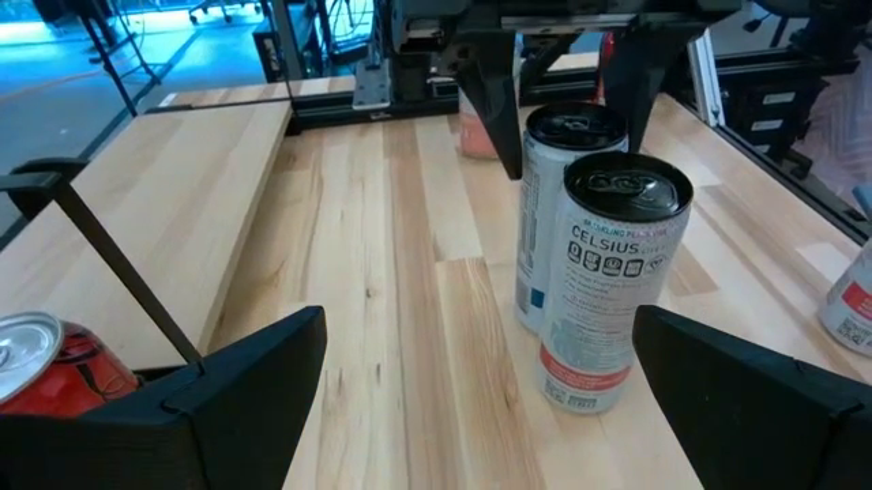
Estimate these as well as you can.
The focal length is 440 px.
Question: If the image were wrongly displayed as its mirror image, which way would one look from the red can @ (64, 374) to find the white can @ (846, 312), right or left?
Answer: left

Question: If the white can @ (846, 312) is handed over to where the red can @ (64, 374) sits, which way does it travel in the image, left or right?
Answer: left

